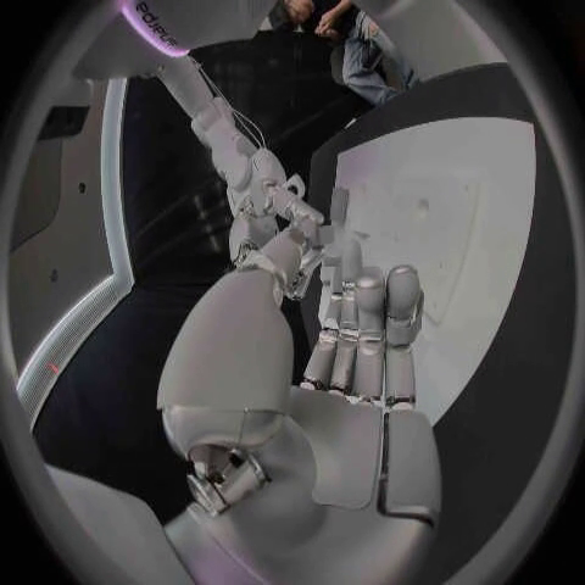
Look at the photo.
- the point at (438, 252) camera distance: 0.119 meters.
- the point at (316, 110) depth: 1.005 meters.
- distance from camera to the point at (159, 265): 1.406 meters.
- distance from camera to the point at (436, 267): 0.122 meters.
- nearer the camera, the point at (332, 149) or the point at (173, 269): The point at (332, 149).
